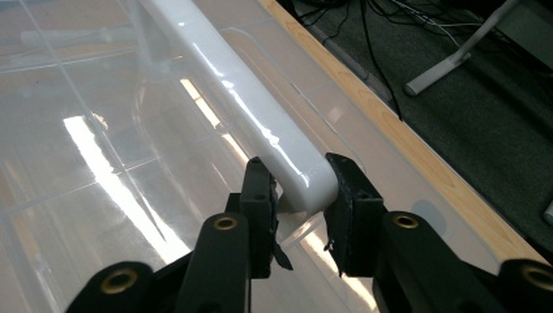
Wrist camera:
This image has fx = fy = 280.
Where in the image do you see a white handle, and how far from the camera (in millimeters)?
(261, 123), 91 millimetres
